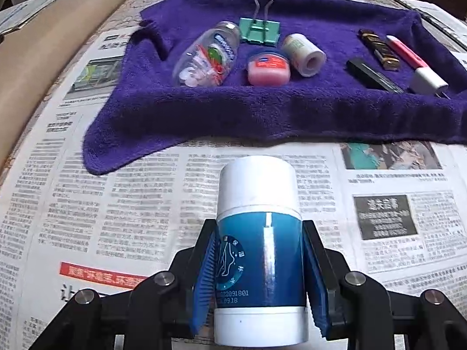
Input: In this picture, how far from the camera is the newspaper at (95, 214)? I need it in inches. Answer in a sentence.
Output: The newspaper at (95, 214) is at a depth of 5.7 inches.
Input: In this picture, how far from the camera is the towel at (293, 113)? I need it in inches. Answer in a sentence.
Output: The towel at (293, 113) is at a depth of 6.8 inches.
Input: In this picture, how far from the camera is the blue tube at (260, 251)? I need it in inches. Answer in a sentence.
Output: The blue tube at (260, 251) is at a depth of 3.5 inches.
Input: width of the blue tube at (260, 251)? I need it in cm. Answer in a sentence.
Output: To fit around the blue tube at (260, 251), the fingers should spread 3.3 centimetres.
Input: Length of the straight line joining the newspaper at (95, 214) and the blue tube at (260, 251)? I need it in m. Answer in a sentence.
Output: The straight-line distance between the newspaper at (95, 214) and the blue tube at (260, 251) is 0.117 metres.
